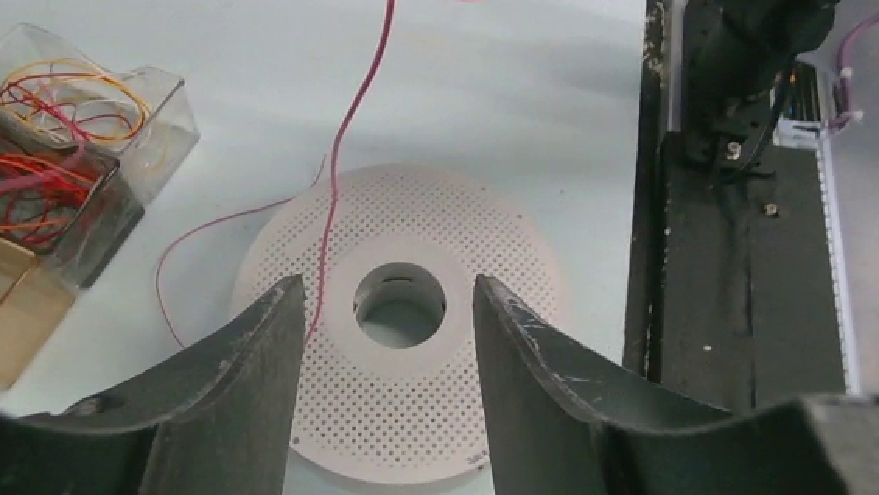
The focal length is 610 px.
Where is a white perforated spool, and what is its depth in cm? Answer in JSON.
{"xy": [385, 414], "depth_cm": 32.7}
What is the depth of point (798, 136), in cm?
50.4
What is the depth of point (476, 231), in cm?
38.6
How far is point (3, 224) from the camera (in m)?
0.426
